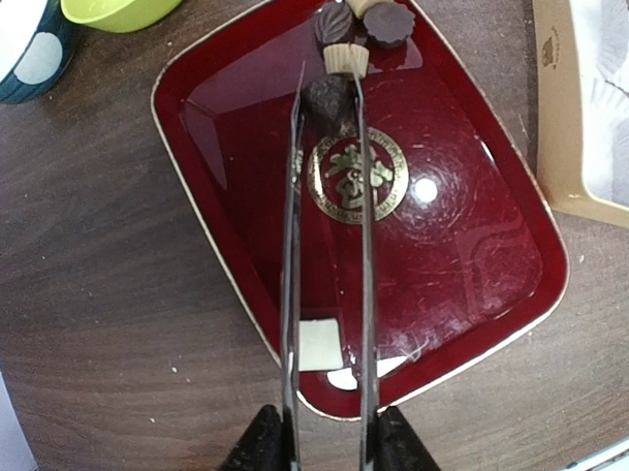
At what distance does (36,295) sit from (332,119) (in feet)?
0.897

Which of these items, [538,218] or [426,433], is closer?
[538,218]

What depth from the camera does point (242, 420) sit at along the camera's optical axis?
0.657ft

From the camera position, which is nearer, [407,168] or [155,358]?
[407,168]

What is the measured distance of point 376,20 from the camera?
6.66 inches

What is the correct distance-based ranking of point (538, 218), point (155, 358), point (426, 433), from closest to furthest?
point (538, 218) < point (426, 433) < point (155, 358)

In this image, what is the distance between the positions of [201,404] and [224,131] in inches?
6.90

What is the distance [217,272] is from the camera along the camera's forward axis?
202 millimetres

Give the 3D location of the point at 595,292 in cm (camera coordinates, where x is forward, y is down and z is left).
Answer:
(16.9, 3.6, -17.8)

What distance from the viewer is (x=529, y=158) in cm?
17.7

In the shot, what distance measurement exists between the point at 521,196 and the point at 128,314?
257mm

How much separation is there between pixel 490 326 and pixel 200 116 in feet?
0.701

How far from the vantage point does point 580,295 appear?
17.1 centimetres

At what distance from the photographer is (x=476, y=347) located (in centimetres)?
16.8

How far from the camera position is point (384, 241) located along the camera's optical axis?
18.6 cm

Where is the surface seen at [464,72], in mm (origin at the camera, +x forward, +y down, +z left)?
(163, -89, -81)

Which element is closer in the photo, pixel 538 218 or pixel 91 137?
pixel 538 218

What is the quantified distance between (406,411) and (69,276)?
25.6 cm

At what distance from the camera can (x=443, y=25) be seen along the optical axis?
18.4 centimetres

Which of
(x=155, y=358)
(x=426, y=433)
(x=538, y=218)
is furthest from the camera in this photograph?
(x=155, y=358)

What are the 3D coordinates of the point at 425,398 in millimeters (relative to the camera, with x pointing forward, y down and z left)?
(185, 97, -65)

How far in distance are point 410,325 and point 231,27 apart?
206 mm

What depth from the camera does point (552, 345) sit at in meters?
0.173
